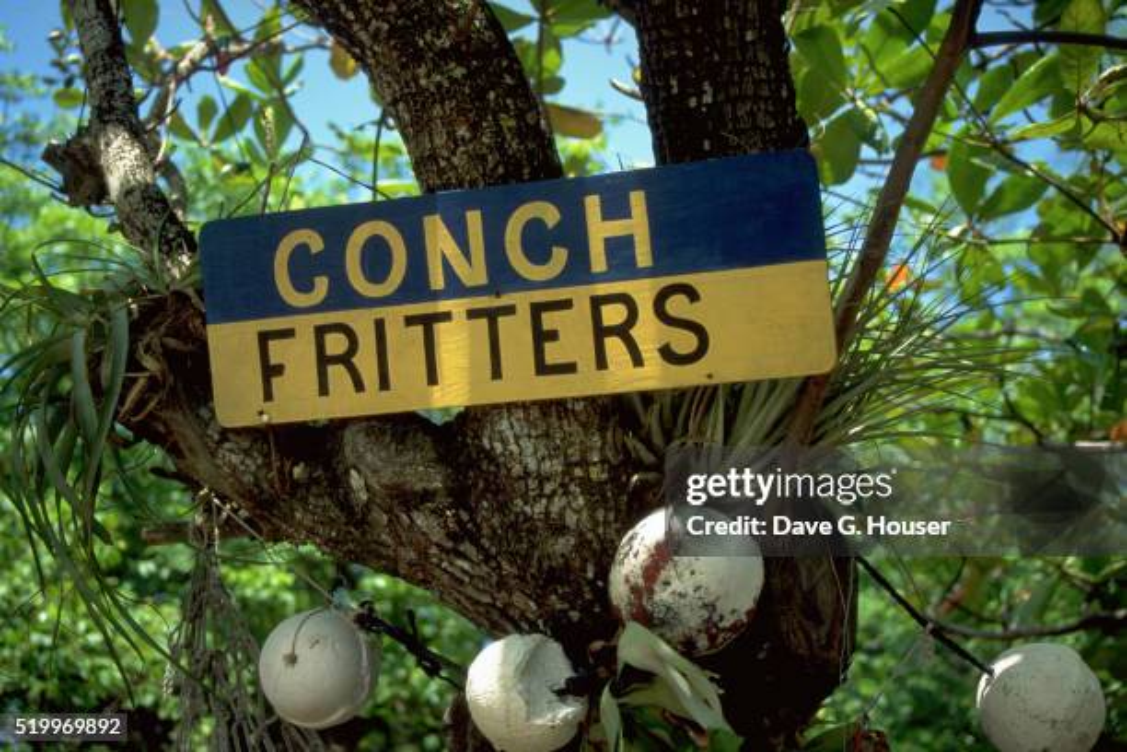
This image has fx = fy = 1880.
Q1. Actual length of the sign's blue upper half located at (676,223), please.
A1. 0.61 m

Q2. Distance of the blue and yellow sign located at (522,290) from the lens?
A2. 1.87 m

Q3. Please estimate the real-world length of the blue and yellow sign located at (522,290), taking its longest visible dimension.
A3. 0.61 m

Q4. What does the sign's yellow lower half located at (523,345) measure lengthwise?
A4. 0.61 m

